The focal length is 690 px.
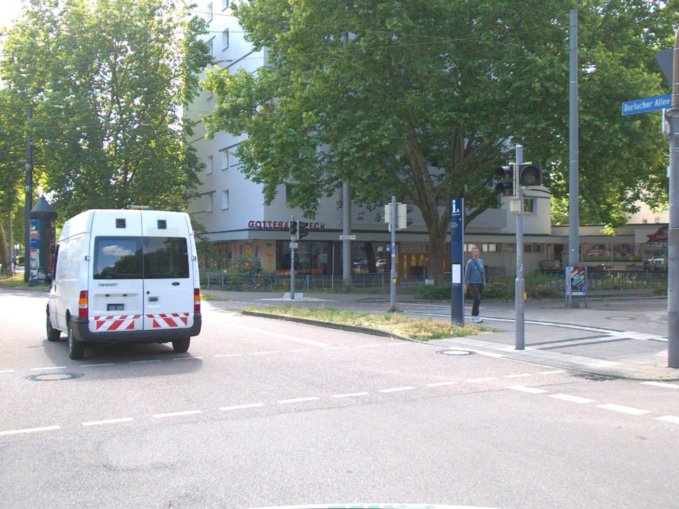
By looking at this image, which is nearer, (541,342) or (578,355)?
(578,355)

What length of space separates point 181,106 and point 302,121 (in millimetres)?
25658

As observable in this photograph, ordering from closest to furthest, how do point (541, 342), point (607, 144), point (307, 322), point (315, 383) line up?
point (315, 383) < point (541, 342) < point (307, 322) < point (607, 144)

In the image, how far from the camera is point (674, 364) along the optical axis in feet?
33.2

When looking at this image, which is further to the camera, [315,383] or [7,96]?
[7,96]

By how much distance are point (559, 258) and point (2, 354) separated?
51.1 metres

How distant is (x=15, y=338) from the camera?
48.3 ft

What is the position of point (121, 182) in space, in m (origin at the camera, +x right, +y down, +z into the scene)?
(-14.87, -4.68, 46.84)

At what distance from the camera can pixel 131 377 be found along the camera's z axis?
31.9 feet

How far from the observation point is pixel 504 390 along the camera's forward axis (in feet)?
27.9

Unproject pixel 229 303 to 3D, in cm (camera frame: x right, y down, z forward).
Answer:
(-426, 184, 2669)

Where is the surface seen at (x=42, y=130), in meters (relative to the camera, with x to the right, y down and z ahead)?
(-18.62, -7.45, 43.10)

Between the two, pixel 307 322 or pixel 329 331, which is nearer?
pixel 329 331

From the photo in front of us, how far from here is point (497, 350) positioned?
12.2 metres

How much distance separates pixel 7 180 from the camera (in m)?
54.3

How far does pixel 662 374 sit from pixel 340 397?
4.73 meters

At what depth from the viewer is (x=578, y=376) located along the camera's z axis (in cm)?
979

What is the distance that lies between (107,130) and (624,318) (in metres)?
39.8

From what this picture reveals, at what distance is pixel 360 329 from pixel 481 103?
14.3 meters

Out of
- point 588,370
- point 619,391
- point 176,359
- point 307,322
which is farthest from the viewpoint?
point 307,322

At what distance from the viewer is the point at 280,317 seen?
1898 centimetres

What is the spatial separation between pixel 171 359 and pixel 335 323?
589 cm

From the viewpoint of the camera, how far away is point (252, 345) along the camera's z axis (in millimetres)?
13136
